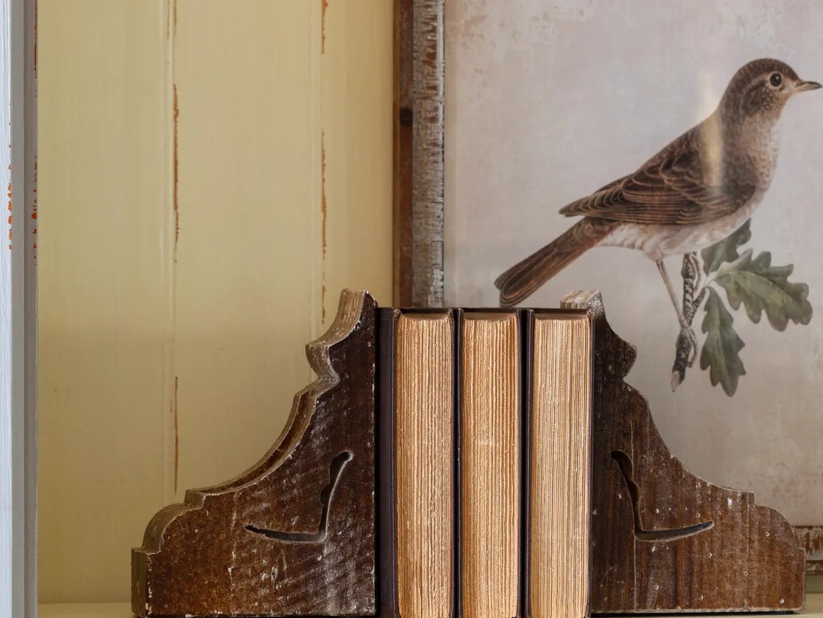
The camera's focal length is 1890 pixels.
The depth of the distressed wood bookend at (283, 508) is 115.9 cm.
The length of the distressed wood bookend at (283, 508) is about 21.7 cm.
